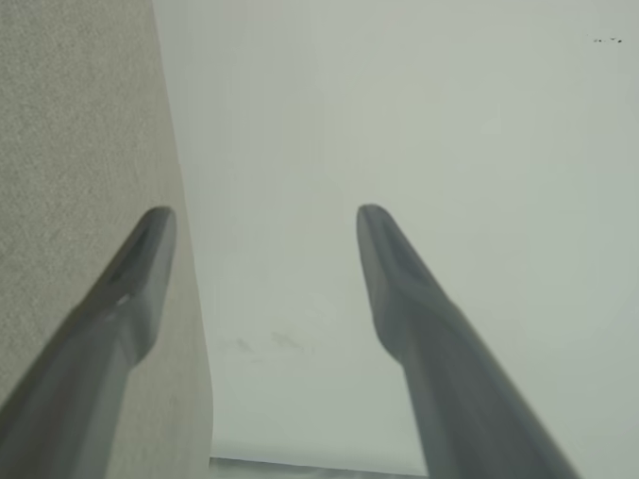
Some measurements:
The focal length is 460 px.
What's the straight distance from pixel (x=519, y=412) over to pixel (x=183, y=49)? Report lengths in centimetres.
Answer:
Approximately 61.5 centimetres.
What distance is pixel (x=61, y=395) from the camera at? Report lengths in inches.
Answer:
Approximately 2.5 inches.
